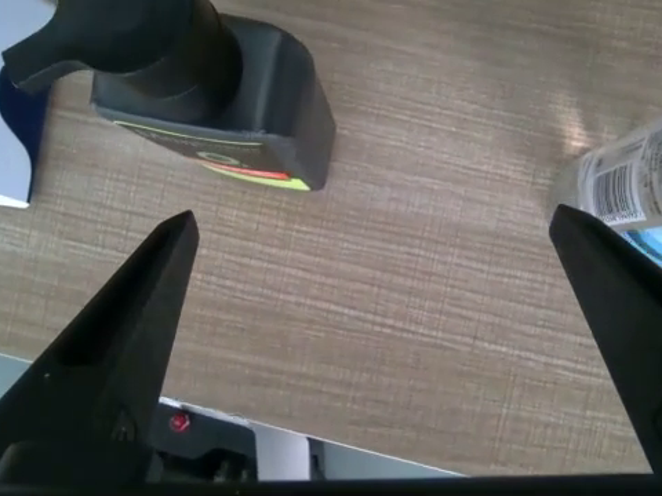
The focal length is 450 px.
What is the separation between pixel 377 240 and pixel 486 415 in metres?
0.099

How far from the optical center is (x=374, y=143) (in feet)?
0.715

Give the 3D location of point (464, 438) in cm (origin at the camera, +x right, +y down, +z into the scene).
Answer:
(6.4, 9.2, 21.3)

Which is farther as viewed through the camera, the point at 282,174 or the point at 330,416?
the point at 330,416

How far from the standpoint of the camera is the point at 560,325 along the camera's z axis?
0.208 m

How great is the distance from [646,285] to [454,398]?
14.4cm

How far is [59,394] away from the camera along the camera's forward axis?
6.8 cm

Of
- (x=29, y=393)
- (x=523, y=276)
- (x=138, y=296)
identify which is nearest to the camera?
(x=29, y=393)

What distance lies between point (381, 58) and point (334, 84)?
0.086ft

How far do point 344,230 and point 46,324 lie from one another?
16.6cm

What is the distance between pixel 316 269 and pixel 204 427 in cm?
66.3

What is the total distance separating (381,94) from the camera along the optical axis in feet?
0.715

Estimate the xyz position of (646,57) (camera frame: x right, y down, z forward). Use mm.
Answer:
(146, -88, 202)

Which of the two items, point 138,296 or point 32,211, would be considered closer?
point 138,296

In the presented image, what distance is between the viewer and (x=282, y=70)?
4.93 inches

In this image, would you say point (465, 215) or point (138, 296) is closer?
point (138, 296)

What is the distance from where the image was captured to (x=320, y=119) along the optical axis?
0.551 ft

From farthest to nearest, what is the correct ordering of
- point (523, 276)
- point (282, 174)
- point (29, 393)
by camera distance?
point (523, 276)
point (282, 174)
point (29, 393)

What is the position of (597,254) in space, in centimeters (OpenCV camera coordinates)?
(5.9, 0.1, 9.8)

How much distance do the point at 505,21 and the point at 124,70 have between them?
18.6 cm

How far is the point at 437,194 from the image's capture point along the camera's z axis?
214mm

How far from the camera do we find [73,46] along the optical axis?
0.094m

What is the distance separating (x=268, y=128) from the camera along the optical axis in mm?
126
